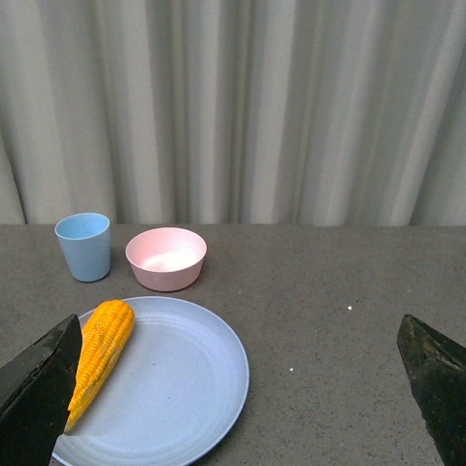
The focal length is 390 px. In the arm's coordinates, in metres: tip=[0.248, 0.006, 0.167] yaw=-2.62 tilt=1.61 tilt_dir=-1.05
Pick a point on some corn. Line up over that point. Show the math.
Corn: at (106, 332)
Where the gripper would land: below the picture
Gap right in the picture ≈ -0.115 m
Gap up in the picture ≈ 0.244 m
Picture right, in the arm's axes = (cos(yaw), sin(yaw)) = (cos(-2.62), sin(-2.62)) = (-0.867, -0.498)
Picture up, in the arm's axes = (-sin(yaw), cos(yaw)) = (0.498, -0.867)
Move = gap right × picture right + gap up × picture up = -0.115 × (-0.867, -0.498) + 0.244 × (0.498, -0.867) = (0.221, -0.154) m
Target = tip + move = (0.248, 0.006) + (0.221, -0.154) = (0.469, -0.148) m
Distance to move = √(0.221² + (-0.154)²) = 0.269 m
Lined up before the move (within 0.02 m)? 0.269 ≥ 0.02, so no
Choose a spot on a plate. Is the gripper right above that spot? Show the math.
Plate: at (171, 398)
Where the gripper would land: below the picture
Gap right in the picture ≈ -0.043 m
Gap up in the picture ≈ 0.194 m
Picture right, in the arm's axes = (cos(yaw), sin(yaw)) = (cos(-2.62), sin(-2.62)) = (-0.867, -0.498)
Picture up, in the arm's axes = (-sin(yaw), cos(yaw)) = (0.498, -0.867)
Move = gap right × picture right + gap up × picture up = -0.043 × (-0.867, -0.498) + 0.194 × (0.498, -0.867) = (0.134, -0.147) m
Target = tip + move = (0.248, 0.006) + (0.134, -0.147) = (0.382, -0.141) m
Distance to move = √(0.134² + (-0.147)²) = 0.199 m
Lined up (within 0.02 m)? 0.199 ≥ 0.02, so no
